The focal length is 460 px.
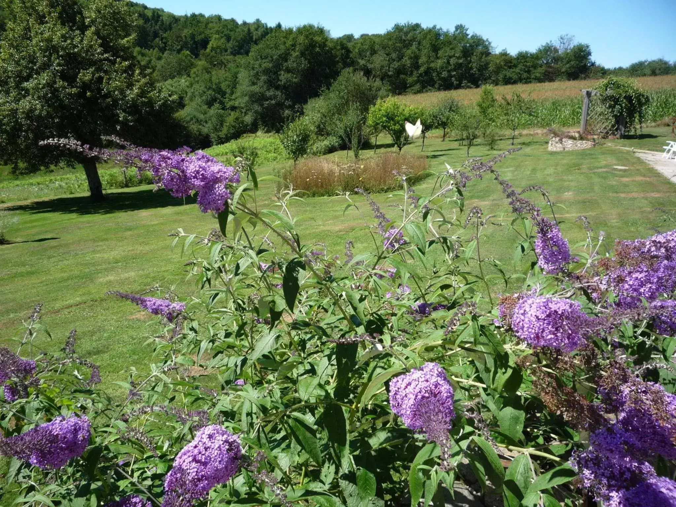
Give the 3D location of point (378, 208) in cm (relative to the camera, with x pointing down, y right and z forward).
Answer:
(-22, 20, 223)

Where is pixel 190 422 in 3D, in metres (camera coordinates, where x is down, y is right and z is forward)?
(0.58, -0.51, 1.58)

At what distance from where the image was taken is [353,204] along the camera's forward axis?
2344 mm

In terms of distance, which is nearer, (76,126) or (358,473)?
(358,473)

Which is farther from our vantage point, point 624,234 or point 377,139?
point 377,139

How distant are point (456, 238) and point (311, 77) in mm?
55613

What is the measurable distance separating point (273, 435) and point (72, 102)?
1875cm

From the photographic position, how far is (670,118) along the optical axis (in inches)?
896

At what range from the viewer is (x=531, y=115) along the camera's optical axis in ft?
91.3

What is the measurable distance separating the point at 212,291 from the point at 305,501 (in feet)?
3.43

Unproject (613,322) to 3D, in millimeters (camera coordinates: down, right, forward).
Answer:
(178, 707, 1178)

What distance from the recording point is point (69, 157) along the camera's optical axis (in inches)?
710

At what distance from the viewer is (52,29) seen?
57.4ft

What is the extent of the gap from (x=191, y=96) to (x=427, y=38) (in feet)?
113

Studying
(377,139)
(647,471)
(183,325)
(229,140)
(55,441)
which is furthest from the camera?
(229,140)

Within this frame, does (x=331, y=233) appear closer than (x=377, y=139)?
Yes

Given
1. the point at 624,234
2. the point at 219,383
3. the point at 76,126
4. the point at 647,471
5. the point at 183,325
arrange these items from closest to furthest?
1. the point at 647,471
2. the point at 183,325
3. the point at 219,383
4. the point at 624,234
5. the point at 76,126

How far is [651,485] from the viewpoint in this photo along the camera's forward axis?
3.66 ft

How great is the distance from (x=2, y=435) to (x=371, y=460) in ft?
5.30

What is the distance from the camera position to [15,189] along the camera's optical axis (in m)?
25.4

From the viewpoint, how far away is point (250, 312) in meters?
2.48

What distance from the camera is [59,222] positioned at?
15.4 metres

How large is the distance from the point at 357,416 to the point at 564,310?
0.83 meters
